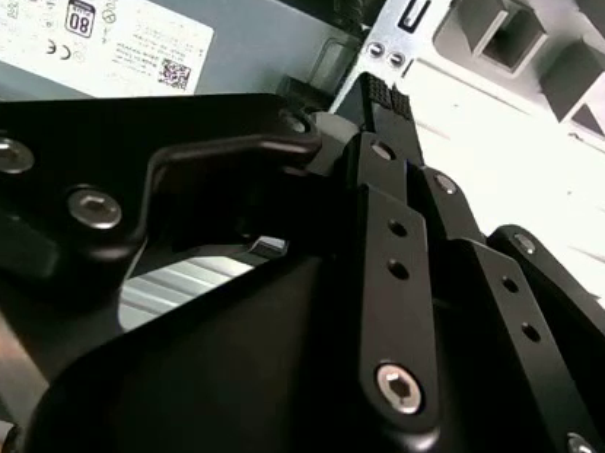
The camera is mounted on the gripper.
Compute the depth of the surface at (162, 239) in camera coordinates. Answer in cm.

10.1 centimeters.

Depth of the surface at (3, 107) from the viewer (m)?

0.084 meters.

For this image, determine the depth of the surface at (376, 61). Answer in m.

0.178 meters.

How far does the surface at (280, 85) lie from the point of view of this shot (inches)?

7.9 inches.

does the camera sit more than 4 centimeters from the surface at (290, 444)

Yes.

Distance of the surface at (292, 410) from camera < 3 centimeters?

No.

